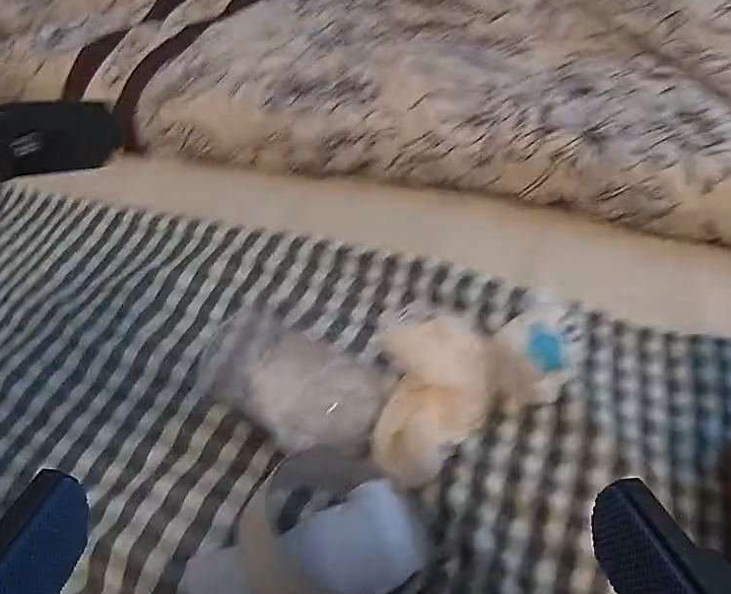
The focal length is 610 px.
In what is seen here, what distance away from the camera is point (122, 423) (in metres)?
0.33

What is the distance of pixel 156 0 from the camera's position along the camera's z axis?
0.72m

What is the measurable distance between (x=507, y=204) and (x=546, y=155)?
6.2 cm

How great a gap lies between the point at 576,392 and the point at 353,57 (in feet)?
1.40

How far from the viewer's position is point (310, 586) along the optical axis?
222 millimetres

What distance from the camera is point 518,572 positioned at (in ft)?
0.86

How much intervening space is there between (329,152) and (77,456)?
0.34 m

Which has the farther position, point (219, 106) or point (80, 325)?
point (219, 106)

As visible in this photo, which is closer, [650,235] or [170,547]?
[170,547]

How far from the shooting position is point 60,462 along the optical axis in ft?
1.00

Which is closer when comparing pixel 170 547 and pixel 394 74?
pixel 170 547

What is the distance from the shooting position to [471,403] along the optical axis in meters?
0.31

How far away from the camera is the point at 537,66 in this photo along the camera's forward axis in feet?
1.86

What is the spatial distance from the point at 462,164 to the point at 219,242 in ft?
0.69

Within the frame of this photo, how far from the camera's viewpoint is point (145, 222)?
0.49 m

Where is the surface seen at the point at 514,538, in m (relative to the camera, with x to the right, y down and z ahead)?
(0.074, 0.119, 0.278)

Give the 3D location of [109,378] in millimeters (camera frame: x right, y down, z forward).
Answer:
(-161, 52, 359)

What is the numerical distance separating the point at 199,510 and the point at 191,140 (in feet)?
1.32

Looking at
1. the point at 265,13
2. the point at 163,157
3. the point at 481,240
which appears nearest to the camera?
the point at 481,240

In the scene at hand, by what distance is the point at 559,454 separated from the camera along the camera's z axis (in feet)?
1.02

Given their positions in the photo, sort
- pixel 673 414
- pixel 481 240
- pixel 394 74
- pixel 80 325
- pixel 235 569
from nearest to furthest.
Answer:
pixel 235 569, pixel 673 414, pixel 80 325, pixel 481 240, pixel 394 74

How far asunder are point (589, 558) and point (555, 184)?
0.32 meters

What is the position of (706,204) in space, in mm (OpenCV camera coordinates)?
(284, -77, 445)
